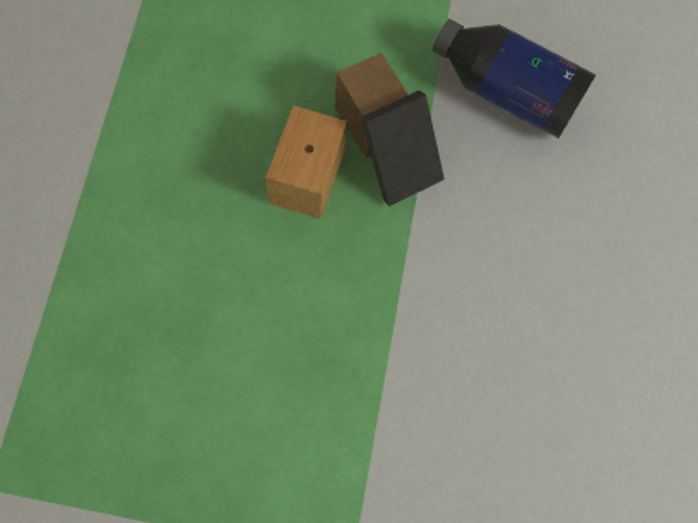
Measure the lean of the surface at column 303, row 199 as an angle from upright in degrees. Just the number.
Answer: 0
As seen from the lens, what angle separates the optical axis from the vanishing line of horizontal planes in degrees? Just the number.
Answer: 70
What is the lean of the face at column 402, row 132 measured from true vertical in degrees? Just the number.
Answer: 36
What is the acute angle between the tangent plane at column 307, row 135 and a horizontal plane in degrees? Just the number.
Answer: 1
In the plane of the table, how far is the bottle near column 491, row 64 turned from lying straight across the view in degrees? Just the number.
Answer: 31
